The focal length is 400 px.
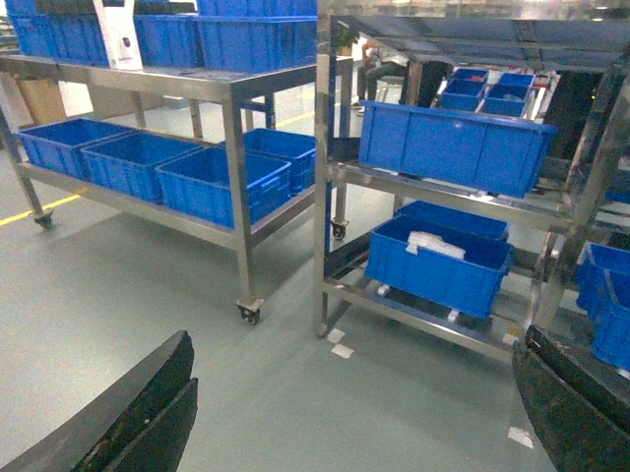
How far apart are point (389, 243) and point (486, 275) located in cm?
30.7

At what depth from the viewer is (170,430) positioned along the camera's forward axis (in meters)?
0.087

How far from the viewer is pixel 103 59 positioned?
1.504m

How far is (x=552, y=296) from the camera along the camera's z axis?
37.33 inches

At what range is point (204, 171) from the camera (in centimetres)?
173.1

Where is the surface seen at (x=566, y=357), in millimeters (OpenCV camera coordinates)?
(52, 24, 86)

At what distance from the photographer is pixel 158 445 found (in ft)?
0.272

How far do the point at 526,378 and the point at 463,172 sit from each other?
0.966m

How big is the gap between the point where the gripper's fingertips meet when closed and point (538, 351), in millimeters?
42

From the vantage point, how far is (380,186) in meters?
1.063

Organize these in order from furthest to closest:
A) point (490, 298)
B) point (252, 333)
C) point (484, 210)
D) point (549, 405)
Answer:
point (252, 333), point (490, 298), point (484, 210), point (549, 405)

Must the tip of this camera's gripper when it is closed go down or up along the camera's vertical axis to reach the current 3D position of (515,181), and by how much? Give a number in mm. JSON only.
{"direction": "up", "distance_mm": 175}

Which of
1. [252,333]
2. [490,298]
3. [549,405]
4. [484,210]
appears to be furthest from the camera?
[252,333]

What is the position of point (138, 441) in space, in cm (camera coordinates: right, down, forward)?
(-3.6, 3.8, 7.7)

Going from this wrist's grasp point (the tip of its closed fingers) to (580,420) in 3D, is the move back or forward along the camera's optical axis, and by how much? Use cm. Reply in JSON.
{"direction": "back", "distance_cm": 2.3}

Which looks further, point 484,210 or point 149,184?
point 149,184

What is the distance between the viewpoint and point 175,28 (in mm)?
1412

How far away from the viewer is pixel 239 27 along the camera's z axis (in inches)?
51.83

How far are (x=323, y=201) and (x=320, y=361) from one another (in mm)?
571

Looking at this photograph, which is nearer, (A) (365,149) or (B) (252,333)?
(A) (365,149)

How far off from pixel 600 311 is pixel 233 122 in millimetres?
1164

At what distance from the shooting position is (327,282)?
4.361 ft

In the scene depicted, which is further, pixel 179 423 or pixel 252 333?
pixel 252 333

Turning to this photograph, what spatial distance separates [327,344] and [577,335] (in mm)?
906

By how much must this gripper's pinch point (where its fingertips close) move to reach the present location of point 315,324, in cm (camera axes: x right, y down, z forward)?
(-4.3, 26.7, 135.5)

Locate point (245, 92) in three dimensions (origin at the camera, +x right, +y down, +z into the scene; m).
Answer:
(-0.227, -0.441, 1.143)

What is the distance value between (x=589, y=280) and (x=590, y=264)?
0.059 m
